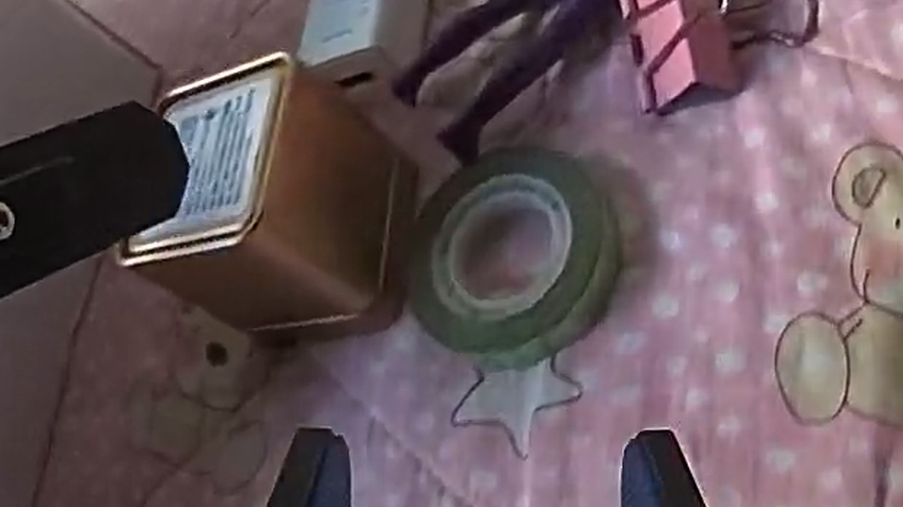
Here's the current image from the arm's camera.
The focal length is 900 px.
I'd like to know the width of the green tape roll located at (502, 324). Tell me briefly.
For the green tape roll located at (502, 324), the width is 4.9 centimeters.
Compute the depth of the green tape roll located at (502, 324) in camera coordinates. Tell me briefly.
The distance between the lens and the green tape roll located at (502, 324) is 18.8 centimeters.
